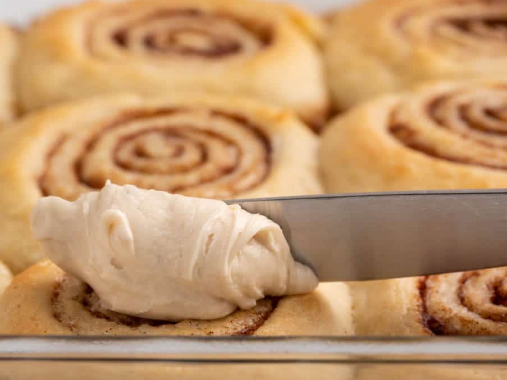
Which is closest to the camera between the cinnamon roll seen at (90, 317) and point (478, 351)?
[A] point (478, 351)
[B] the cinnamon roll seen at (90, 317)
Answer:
A
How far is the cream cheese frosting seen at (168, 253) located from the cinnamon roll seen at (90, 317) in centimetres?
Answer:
2.2 cm
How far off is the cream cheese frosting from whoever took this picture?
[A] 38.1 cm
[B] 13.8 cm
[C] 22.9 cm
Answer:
C
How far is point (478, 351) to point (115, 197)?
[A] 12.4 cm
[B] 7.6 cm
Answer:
B
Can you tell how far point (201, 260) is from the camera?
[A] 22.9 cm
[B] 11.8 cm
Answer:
A
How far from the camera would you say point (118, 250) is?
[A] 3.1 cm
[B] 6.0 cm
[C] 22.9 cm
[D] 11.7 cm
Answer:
C
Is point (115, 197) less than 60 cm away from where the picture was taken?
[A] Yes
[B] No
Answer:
A
